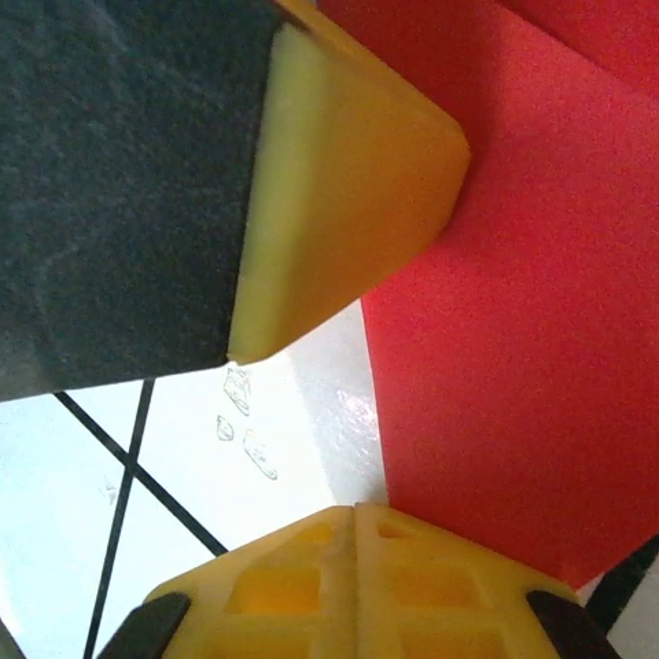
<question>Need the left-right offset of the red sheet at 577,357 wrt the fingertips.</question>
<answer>Should be 29 mm right.</answer>
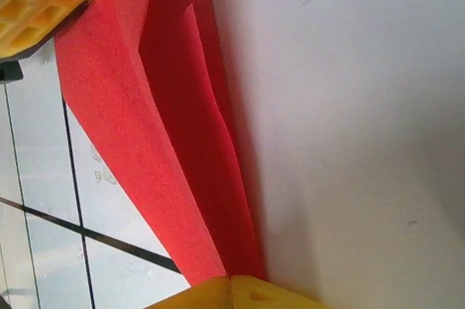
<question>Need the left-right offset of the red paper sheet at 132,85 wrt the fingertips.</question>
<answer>Should be 31 mm left.</answer>
